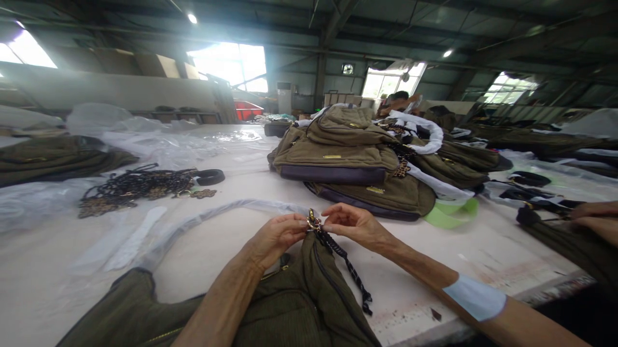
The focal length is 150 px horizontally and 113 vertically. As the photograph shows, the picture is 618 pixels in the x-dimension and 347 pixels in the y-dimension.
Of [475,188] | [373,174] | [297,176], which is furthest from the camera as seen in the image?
[475,188]

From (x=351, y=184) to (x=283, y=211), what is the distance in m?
0.182

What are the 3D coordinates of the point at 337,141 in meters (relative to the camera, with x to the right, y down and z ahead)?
(0.072, -0.108, 0.398)

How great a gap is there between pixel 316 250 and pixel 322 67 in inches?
283.03

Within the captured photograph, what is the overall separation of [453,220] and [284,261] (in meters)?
0.420

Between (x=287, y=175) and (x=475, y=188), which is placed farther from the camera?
(x=475, y=188)

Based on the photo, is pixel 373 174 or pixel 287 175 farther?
pixel 287 175

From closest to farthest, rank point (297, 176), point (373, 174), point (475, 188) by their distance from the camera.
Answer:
1. point (373, 174)
2. point (297, 176)
3. point (475, 188)

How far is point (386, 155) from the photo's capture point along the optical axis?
38.3cm

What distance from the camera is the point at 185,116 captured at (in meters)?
2.009

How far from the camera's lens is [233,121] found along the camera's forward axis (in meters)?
2.351

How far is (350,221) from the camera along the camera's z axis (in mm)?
282

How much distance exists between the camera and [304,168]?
38.4 cm

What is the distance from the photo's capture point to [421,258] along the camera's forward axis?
0.216 meters

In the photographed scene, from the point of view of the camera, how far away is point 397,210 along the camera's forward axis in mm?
368

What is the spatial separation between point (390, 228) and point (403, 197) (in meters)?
0.103

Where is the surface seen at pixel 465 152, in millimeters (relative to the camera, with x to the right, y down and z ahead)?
(434, -74, 419)

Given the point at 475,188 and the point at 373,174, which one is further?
the point at 475,188

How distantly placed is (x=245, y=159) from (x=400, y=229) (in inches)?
26.80

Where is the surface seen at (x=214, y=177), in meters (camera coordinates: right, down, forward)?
(-0.334, 0.022, 0.526)

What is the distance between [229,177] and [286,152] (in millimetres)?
283

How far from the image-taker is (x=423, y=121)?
0.496 metres

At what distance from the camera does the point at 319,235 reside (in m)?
0.248
